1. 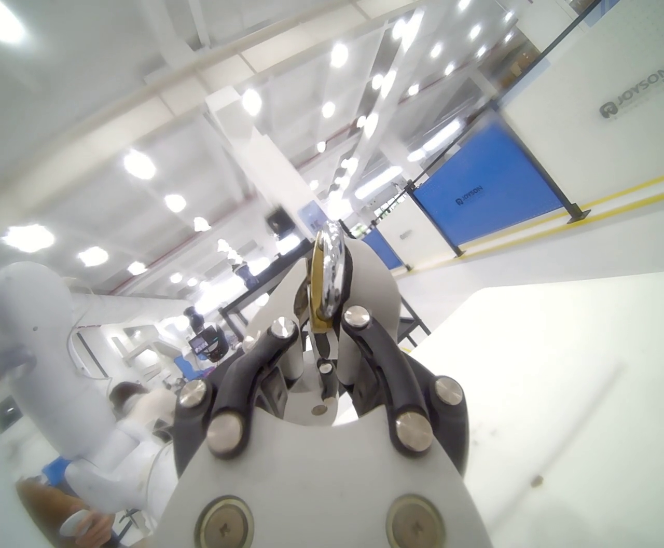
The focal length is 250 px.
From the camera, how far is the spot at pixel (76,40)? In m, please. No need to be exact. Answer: 1.6 m.
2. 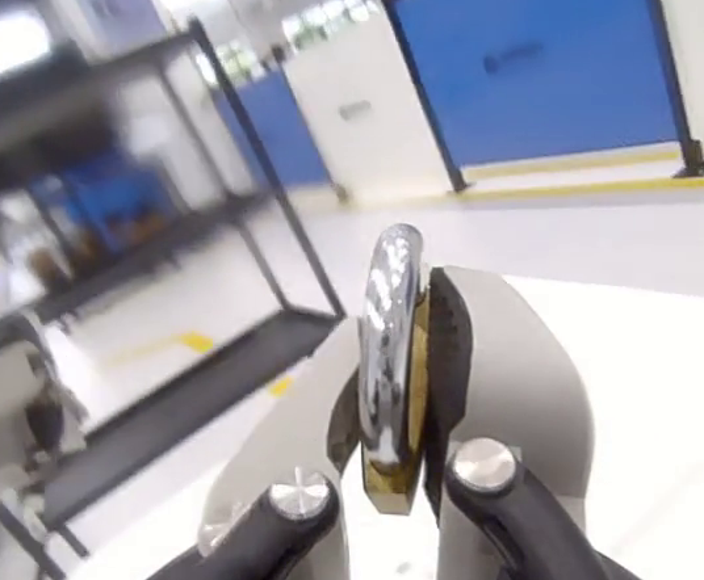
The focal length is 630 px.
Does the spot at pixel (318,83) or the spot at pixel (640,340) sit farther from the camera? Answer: The spot at pixel (318,83).
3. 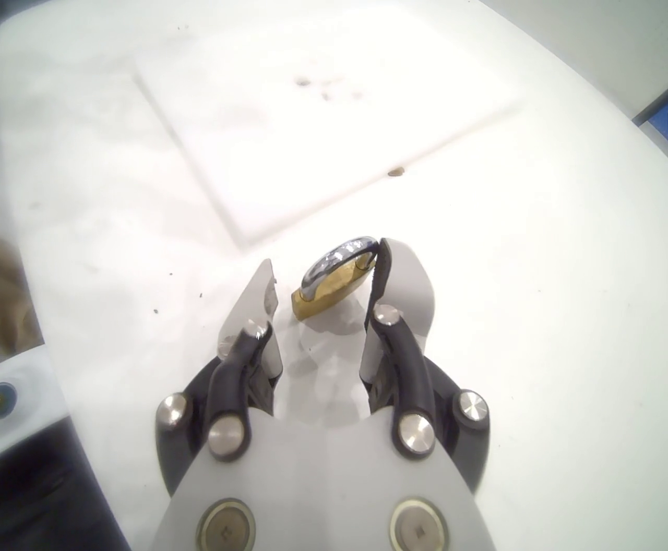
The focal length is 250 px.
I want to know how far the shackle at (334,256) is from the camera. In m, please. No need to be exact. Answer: 0.1 m.
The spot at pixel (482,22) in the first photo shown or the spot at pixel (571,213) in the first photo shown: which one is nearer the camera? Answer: The spot at pixel (571,213) in the first photo shown.
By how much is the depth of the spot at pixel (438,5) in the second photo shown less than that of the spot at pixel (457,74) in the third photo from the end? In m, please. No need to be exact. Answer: 1.7 m.
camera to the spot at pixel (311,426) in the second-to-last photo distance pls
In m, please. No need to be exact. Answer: 0.1 m.
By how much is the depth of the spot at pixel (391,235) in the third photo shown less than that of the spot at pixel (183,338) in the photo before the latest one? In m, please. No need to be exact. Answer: 2.9 m.
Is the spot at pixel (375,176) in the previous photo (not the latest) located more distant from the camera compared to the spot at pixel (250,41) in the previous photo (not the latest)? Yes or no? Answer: No.
